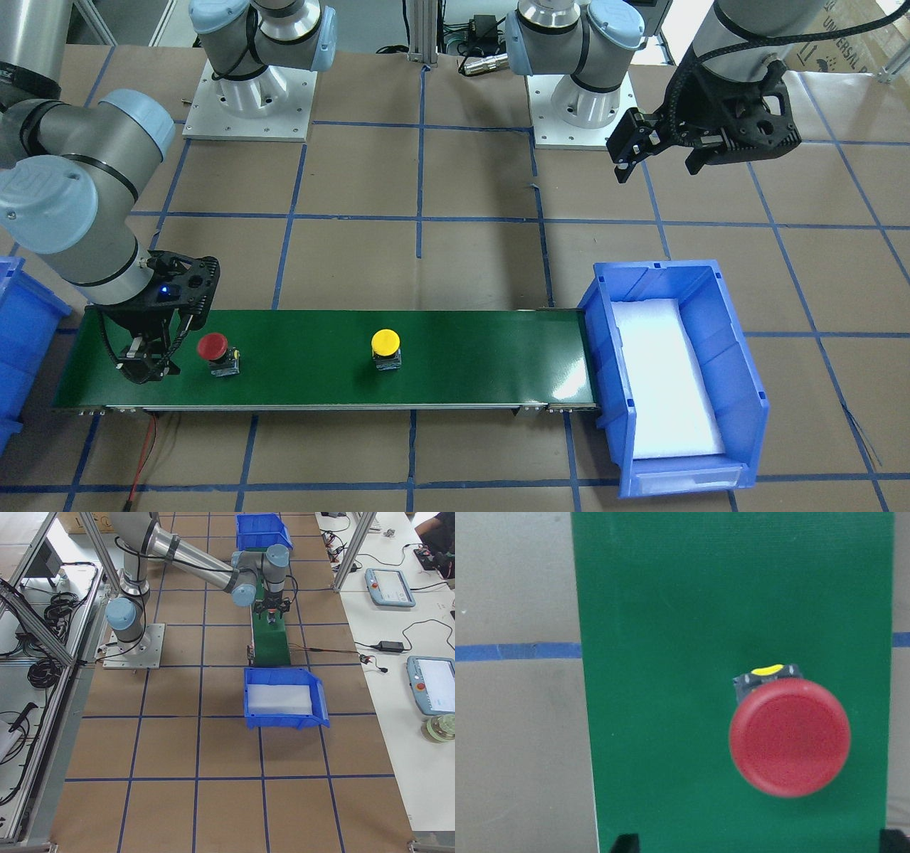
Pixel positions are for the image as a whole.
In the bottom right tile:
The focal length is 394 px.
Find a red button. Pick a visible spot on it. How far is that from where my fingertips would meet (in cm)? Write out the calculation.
Where the fingertips would meet: at (756, 839), depth ≈ 16.0 cm
Red button: at (790, 740), depth ≈ 15.2 cm
Ahead = object depth − fingertip depth = 15.2 − 16.0 = -0.8 cm
Right of the fingertips ≈ 1.2 cm
Down from the fingertips ≈ -4.1 cm
Straight-line distance = √(ahead² + right² + down²) = √((-0.8)² + 1.2² + (-4.1)²) = 4.3 cm
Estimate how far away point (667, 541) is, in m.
0.181
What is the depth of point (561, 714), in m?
0.260
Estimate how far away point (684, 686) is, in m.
0.191
